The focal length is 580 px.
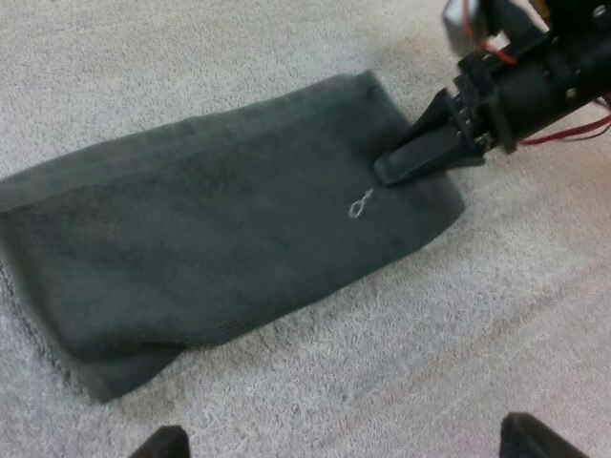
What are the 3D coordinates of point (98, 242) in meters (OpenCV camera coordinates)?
(-0.125, 0.002, 0.331)

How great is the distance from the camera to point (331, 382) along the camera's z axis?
1.146 ft

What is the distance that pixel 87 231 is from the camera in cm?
33.1

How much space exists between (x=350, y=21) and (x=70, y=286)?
1.048 feet

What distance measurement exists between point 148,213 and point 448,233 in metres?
0.220

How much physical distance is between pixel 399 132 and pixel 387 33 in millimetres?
110

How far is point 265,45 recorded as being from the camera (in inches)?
17.71

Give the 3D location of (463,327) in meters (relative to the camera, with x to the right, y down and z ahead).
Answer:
(0.101, 0.062, 0.408)

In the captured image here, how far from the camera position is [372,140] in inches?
17.07

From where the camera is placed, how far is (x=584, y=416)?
41.8 cm

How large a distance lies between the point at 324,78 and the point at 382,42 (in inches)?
3.12

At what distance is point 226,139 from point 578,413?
31.2 cm

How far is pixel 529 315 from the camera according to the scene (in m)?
0.438

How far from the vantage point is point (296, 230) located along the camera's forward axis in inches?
15.04

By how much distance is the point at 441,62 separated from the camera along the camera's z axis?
51.5 centimetres

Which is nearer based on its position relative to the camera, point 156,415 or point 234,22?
point 156,415

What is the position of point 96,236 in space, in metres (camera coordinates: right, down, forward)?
(-0.126, -0.002, 0.332)

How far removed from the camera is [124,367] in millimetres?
311

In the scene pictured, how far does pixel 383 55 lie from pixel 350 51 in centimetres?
3.0
